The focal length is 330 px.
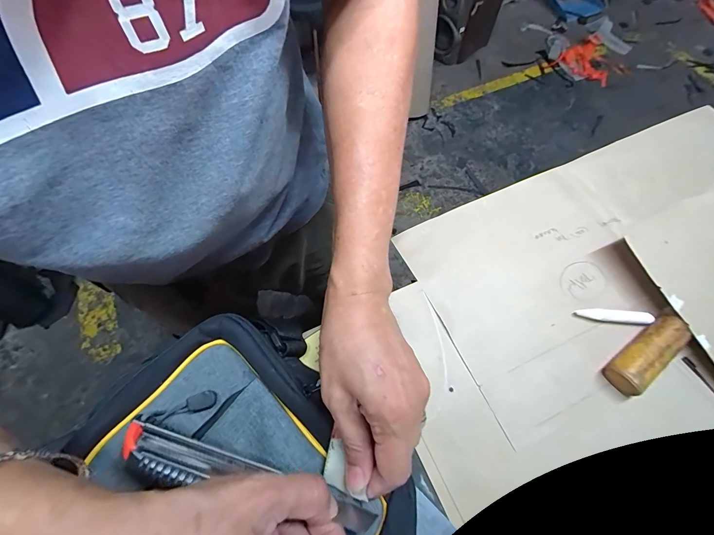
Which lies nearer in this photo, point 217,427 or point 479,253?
point 217,427

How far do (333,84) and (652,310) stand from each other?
1.174ft

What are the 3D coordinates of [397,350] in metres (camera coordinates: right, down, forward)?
(0.028, 0.057, 0.226)

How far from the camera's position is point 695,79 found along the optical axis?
1.854m

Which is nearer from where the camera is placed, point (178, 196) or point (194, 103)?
point (194, 103)

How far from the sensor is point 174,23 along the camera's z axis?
16.8cm

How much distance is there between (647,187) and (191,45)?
487 millimetres

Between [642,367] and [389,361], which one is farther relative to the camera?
[642,367]

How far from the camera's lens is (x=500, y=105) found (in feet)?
5.636

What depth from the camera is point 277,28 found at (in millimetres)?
202

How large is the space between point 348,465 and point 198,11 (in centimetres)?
28.8

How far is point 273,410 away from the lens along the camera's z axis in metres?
0.257

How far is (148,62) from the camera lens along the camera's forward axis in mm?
178

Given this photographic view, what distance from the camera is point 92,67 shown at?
6.84 inches

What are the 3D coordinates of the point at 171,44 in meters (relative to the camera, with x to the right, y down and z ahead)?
(-0.098, -0.118, 0.174)

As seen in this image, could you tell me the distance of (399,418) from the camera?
205mm

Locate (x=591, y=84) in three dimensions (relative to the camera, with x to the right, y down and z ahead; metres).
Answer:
(1.232, -0.961, 1.735)

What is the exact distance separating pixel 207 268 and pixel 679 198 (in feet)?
1.776

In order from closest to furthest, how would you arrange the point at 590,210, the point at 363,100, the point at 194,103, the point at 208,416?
the point at 194,103 → the point at 363,100 → the point at 208,416 → the point at 590,210

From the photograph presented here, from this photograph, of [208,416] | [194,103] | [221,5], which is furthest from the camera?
[208,416]

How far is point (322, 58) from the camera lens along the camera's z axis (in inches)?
10.44

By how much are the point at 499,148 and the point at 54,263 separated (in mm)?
1736

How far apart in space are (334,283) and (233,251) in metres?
0.174
